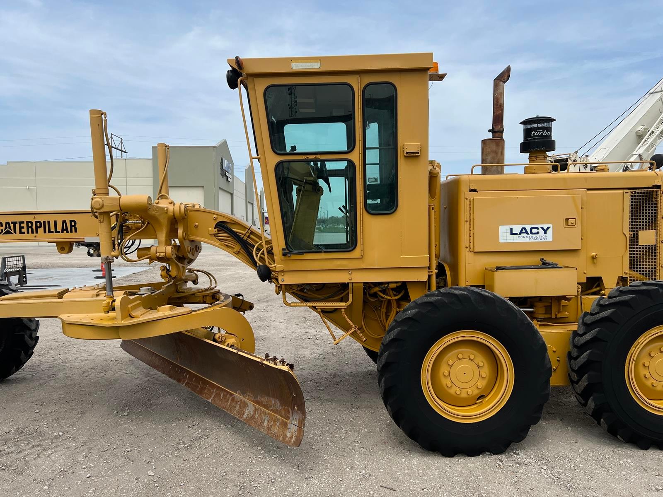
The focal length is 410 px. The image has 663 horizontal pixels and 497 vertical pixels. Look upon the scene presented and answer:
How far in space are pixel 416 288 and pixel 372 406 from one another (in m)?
1.20

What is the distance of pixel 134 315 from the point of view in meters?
3.36

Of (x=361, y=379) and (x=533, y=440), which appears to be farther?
(x=361, y=379)

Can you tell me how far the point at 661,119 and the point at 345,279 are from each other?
399 inches

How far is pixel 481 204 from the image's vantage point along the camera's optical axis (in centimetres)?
345

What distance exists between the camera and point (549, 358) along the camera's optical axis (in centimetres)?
295

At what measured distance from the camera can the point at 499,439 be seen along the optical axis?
2936mm

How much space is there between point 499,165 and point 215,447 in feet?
10.5

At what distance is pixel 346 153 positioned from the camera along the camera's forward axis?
323cm

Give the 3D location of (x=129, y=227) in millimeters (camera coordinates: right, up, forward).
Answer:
(-1951, 199, 3986)

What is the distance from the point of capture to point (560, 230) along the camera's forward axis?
3.47 meters

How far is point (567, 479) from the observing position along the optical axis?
8.77 ft

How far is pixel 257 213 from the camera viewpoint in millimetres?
2771

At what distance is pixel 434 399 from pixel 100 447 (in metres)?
2.57

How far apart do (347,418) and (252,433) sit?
0.81 m

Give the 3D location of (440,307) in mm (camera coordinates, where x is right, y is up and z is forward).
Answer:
(775, -418, 2936)

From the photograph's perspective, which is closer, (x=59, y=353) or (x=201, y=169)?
(x=59, y=353)

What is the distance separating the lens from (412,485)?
2.65m

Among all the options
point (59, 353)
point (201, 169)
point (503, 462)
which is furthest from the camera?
point (201, 169)

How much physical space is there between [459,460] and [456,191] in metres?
2.11

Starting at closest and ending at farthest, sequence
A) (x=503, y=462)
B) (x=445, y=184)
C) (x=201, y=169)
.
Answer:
(x=503, y=462)
(x=445, y=184)
(x=201, y=169)

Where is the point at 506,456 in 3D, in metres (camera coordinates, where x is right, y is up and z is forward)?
(1.25, -1.49, 2.95)
